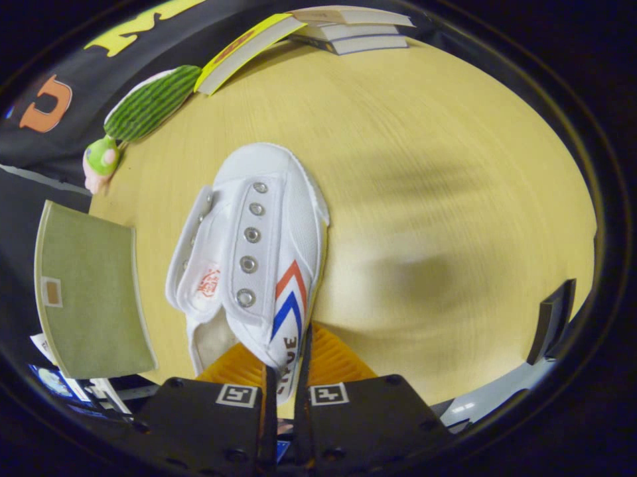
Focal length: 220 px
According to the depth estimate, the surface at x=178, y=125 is 30.4 cm from the camera.
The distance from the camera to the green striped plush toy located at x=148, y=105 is 26.3 cm.
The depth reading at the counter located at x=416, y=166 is 15.8 cm.
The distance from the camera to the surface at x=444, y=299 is 13.1 cm.
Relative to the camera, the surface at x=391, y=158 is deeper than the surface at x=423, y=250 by 2.2 cm.
